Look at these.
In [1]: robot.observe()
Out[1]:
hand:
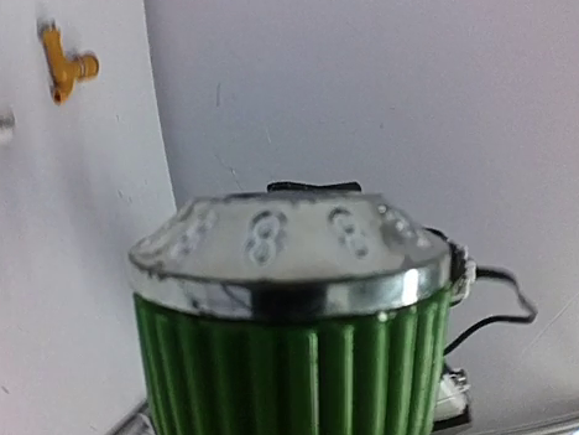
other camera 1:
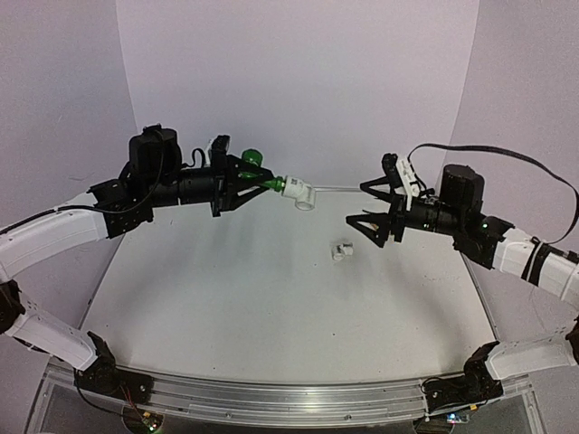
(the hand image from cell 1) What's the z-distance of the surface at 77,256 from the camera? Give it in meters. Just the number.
0.487
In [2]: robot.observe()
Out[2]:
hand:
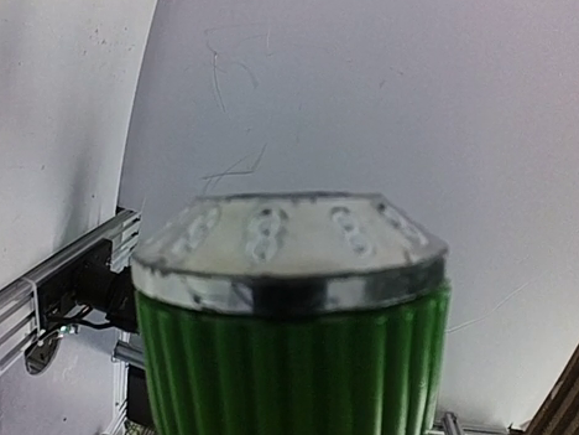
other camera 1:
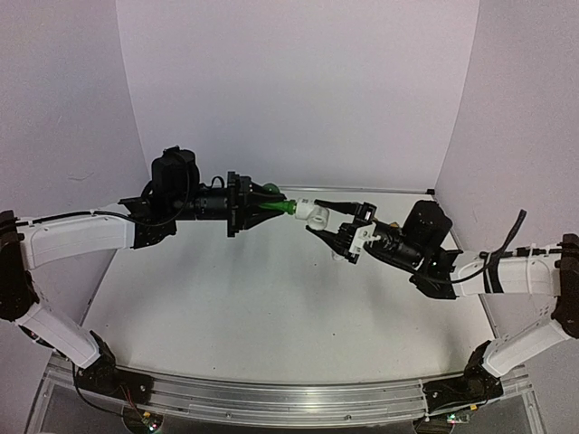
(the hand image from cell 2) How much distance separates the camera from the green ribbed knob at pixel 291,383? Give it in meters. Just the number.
0.052
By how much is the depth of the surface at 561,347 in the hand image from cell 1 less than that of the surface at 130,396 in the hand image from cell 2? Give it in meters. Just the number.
0.707
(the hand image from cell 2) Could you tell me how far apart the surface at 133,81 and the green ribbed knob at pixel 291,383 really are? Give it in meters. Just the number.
0.651
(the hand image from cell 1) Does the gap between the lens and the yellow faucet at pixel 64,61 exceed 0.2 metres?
Yes.
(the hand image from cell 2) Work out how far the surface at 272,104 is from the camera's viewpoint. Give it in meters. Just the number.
0.654
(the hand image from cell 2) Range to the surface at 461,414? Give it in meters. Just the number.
0.796
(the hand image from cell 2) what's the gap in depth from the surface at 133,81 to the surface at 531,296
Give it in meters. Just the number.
0.097
